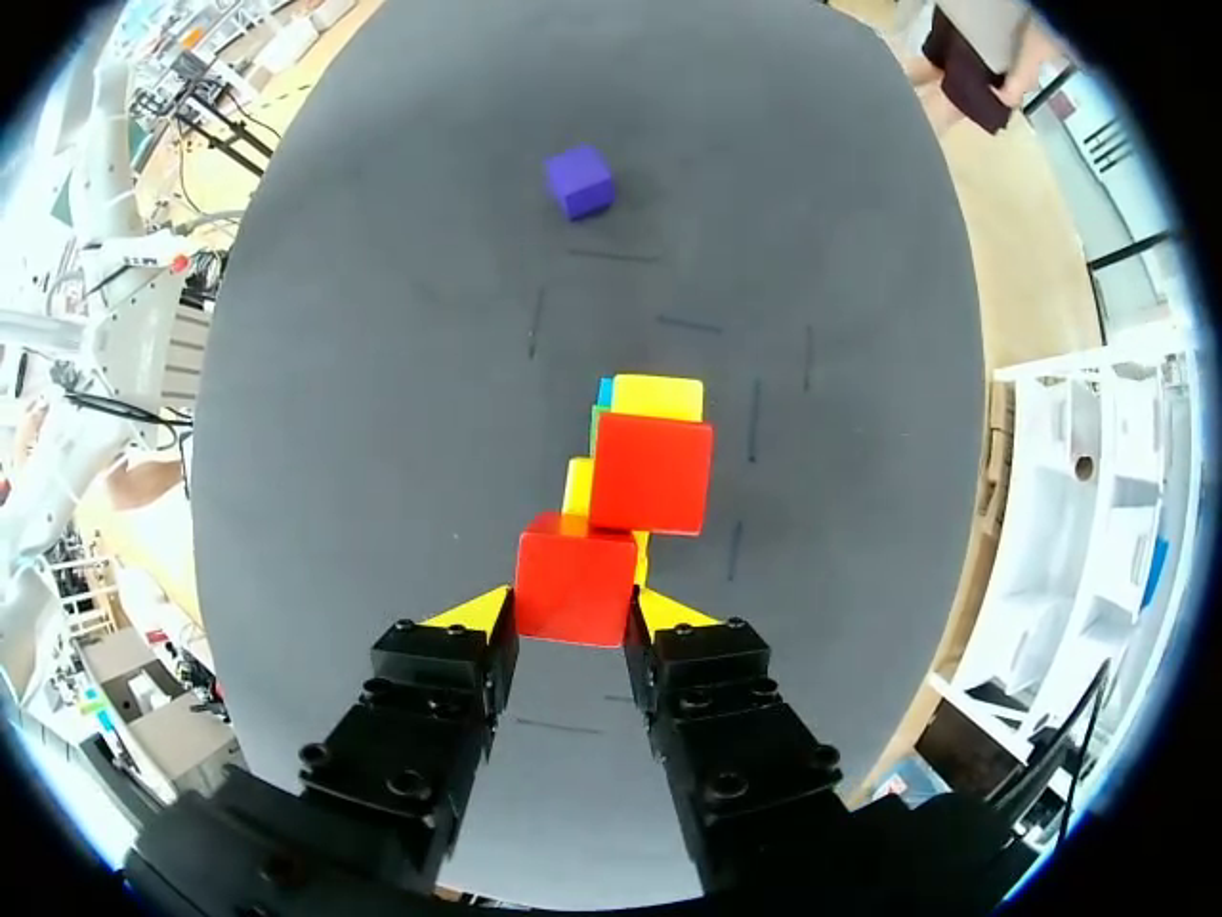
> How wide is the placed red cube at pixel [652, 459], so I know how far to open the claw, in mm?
30 millimeters
